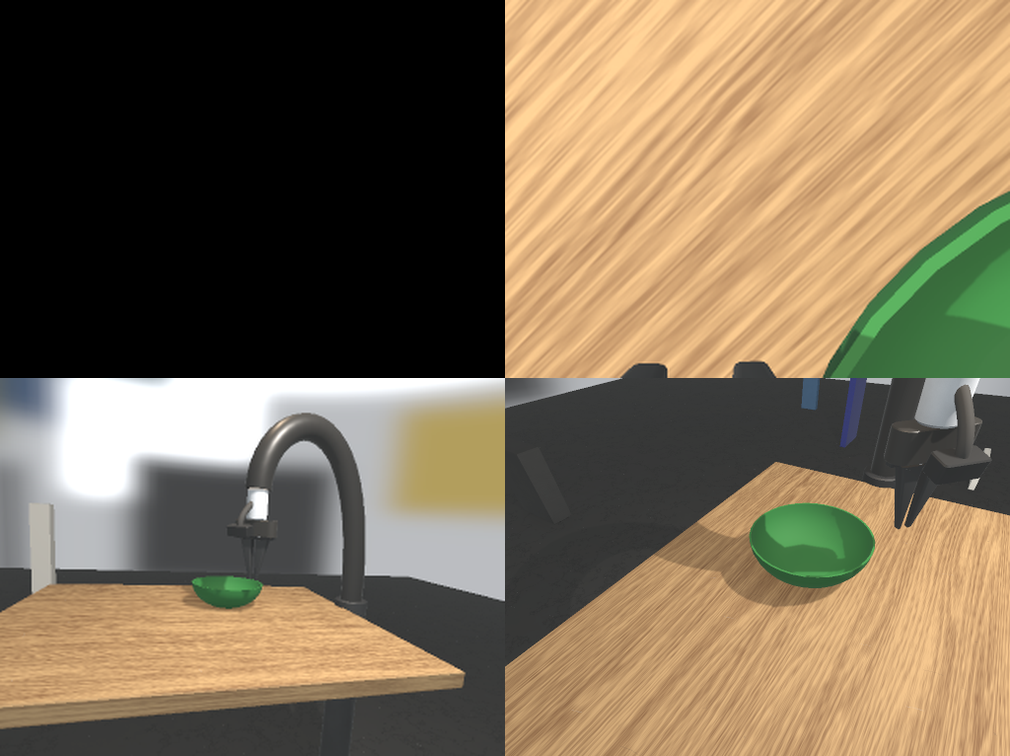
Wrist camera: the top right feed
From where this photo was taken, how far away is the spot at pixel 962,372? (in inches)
Approximately 7.9 inches.

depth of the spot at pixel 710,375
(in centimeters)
Around 20.6 centimeters.

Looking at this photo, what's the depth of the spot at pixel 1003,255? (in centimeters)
About 18.4 centimeters from the camera.

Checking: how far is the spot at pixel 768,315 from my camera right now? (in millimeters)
It's roughly 202 millimeters from the lens.

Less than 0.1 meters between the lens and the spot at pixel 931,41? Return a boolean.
false

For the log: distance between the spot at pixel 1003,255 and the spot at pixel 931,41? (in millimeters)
Estimated: 62 millimeters.

